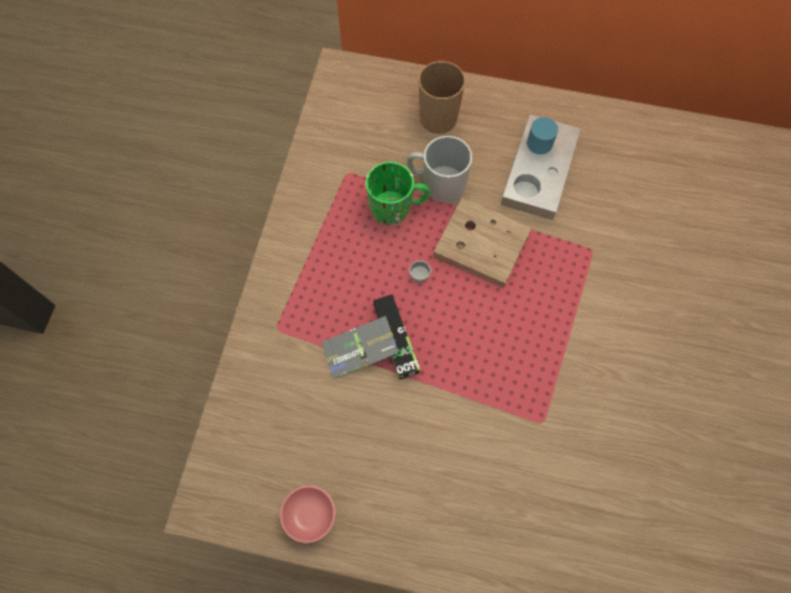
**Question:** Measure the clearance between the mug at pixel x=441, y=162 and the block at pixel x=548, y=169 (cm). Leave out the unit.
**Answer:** 6.7

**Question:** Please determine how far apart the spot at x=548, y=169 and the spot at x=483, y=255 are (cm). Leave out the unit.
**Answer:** 20.9

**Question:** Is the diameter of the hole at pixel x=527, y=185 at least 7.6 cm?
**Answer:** no

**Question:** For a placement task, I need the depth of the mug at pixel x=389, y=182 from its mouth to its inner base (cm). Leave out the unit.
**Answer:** 8.4

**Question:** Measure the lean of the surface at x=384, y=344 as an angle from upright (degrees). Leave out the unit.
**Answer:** 77

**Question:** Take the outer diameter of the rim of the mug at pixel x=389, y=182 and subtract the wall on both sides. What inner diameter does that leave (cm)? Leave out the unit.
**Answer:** 7.5

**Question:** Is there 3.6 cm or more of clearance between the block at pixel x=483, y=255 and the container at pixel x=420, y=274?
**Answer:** no

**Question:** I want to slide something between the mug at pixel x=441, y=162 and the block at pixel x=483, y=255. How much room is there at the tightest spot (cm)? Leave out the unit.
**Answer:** 1.1

